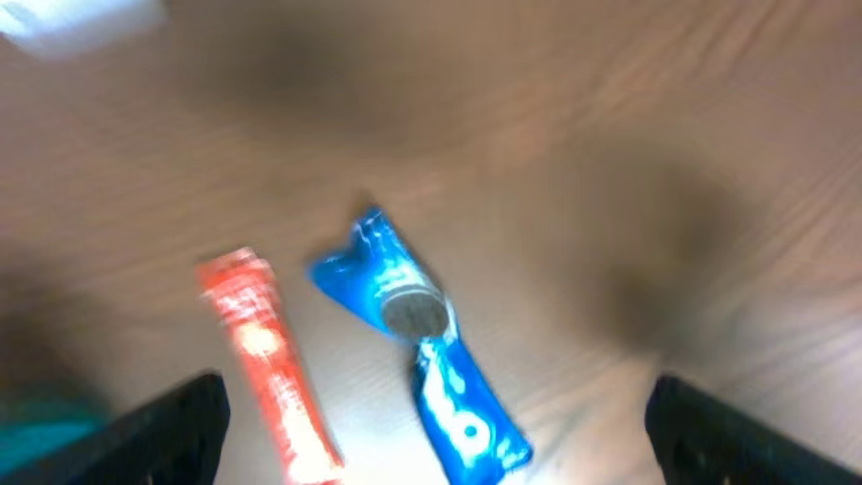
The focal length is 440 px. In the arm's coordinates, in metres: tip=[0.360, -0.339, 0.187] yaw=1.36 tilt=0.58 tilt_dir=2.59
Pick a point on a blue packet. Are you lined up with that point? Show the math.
Blue packet: pixel (369, 275)
Where the gripper would land: (370, 323)
Offset right in the image: about -0.002 m
Offset up in the image: about 0.028 m
Image right, in the arm's axes = (cos(yaw), sin(yaw)) = (cos(1.36), sin(1.36)) = (0.209, 0.978)
Image up, in the arm's axes = (-sin(yaw), cos(yaw)) = (-0.978, 0.209)
Move = offset right * image right + offset up * image up = -0.002 * (0.209, 0.978) + 0.028 * (-0.978, 0.209) = (-0.028, 0.004) m
New position = tip + move = (0.360, -0.339) + (-0.028, 0.004) = (0.332, -0.335) m
Length of the move = sqrt((-0.028)^2 + 0.004^2) = 0.028 m
Lined up (within 0.02 m)? 0.028 >= 0.02, so no
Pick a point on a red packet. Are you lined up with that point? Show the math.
Red packet: pixel (237, 278)
Where the gripper would land: (370, 323)
Offset right in the image: about -0.081 m
Offset up in the image: about 0.027 m
Image right, in the arm's axes = (cos(yaw), sin(yaw)) = (cos(1.36), sin(1.36)) = (0.209, 0.978)
Image up, in the arm's axes = (-sin(yaw), cos(yaw)) = (-0.978, 0.209)
Move = offset right * image right + offset up * image up = -0.081 * (0.209, 0.978) + 0.027 * (-0.978, 0.209) = (-0.043, -0.074) m
New position = tip + move = (0.360, -0.339) + (-0.043, -0.074) = (0.317, -0.413) m
Length of the move = sqrt((-0.043)^2 + (-0.074)^2) = 0.086 m
Lined up (within 0.02 m)? 0.086 >= 0.02, so no
